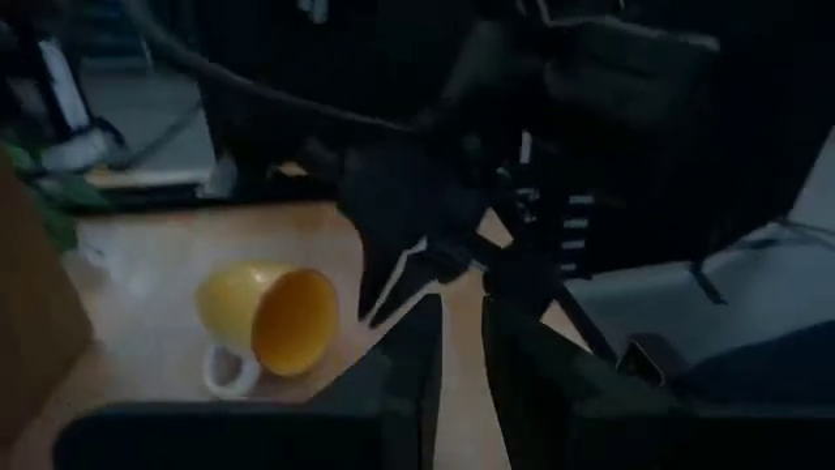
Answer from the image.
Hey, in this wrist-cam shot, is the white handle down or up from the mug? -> Down.
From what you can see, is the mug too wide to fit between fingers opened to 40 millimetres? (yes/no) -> Yes.
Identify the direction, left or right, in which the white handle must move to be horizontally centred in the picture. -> Right.
